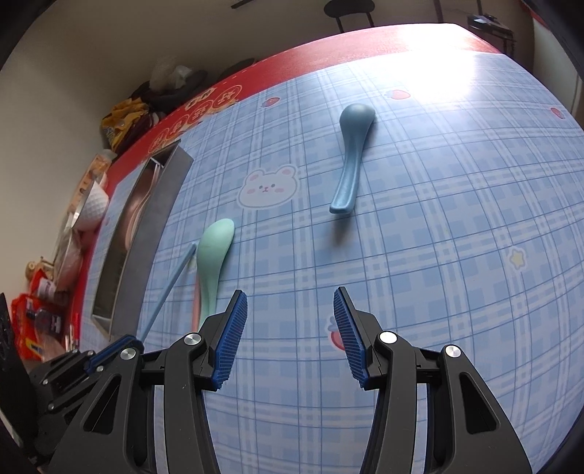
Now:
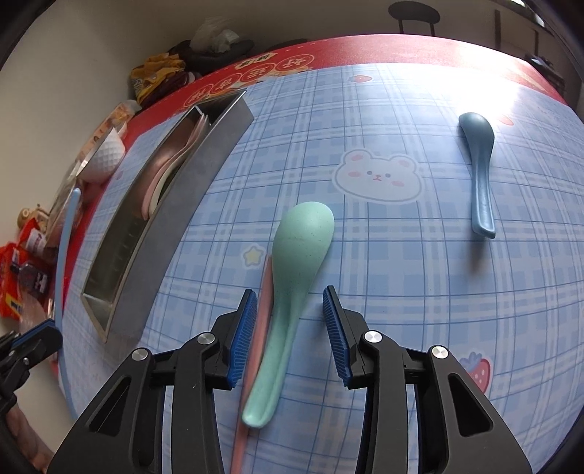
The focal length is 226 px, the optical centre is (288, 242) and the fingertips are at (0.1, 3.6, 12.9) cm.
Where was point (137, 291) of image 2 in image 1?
[127, 305]
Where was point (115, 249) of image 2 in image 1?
[111, 280]
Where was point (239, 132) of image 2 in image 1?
[183, 174]
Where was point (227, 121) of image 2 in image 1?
[170, 170]
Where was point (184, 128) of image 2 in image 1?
[145, 177]
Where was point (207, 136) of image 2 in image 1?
[157, 185]
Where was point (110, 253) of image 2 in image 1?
[108, 283]
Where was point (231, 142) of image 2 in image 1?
[177, 184]
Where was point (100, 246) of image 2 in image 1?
[99, 281]
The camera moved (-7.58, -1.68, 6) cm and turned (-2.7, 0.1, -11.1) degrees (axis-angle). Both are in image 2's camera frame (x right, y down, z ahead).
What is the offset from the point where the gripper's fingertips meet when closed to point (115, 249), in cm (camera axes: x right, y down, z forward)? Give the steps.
In image 1: (111, 280)
Lens distortion: too large to triangulate
Depth by eye ≈ 19.7 cm
Right of the camera ≈ -19.2 cm
Down from the camera ≈ 0.8 cm
Offset = (right, down, depth) − fingertips = (-19.2, 0.8, 19.7) − (0.1, 3.6, 12.9) = (-19.3, -2.8, 6.8) cm
If I closed now, would that point be between the fingertips? no
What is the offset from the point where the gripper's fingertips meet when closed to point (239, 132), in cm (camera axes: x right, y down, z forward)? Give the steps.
In image 1: (183, 174)
Lens distortion: too large to triangulate
Depth by eye ≈ 22.4 cm
Right of the camera ≈ -5.3 cm
Down from the camera ≈ -12.1 cm
Offset = (right, down, depth) − fingertips = (-5.3, -12.1, 22.4) − (0.1, 3.6, 12.9) = (-5.4, -15.7, 9.5) cm
If I closed now, would that point be between the fingertips? no
